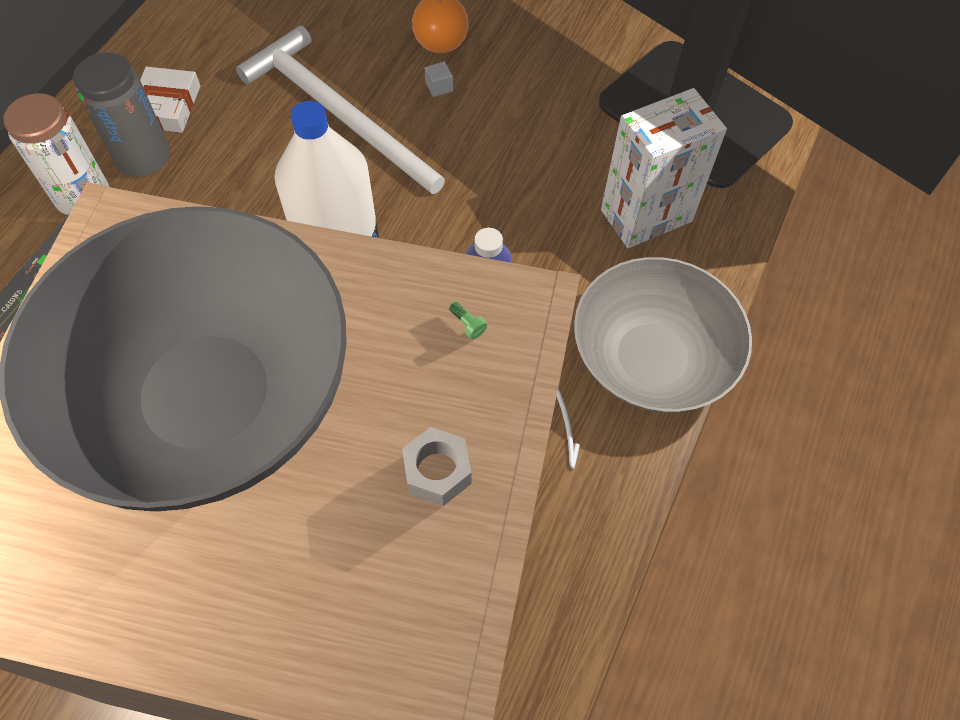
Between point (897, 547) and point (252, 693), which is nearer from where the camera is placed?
point (252, 693)

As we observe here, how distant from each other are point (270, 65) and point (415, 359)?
0.77 m

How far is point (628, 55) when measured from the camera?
1231 mm

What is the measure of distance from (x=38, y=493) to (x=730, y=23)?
0.86 m

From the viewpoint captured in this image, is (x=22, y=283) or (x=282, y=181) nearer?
(x=282, y=181)

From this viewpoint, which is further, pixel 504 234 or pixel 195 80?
pixel 195 80

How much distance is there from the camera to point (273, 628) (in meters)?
0.50

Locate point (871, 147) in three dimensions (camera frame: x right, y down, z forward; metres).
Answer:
(0.447, -0.243, 1.008)

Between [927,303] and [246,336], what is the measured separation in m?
1.68

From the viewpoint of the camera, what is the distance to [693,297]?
3.324ft

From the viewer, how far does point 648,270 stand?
1.01 metres

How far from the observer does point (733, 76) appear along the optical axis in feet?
3.94

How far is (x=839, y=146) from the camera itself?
2.05 metres

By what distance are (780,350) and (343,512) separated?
1.45 m

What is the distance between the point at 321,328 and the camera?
0.56 m

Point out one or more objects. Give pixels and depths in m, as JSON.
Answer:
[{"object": "jar", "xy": [121, 113], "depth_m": 1.021}, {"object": "bolt", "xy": [469, 321], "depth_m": 0.583}]

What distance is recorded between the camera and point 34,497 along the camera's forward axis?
535mm

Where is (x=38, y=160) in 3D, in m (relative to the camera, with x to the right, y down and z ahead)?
(-0.498, -0.225, 0.994)
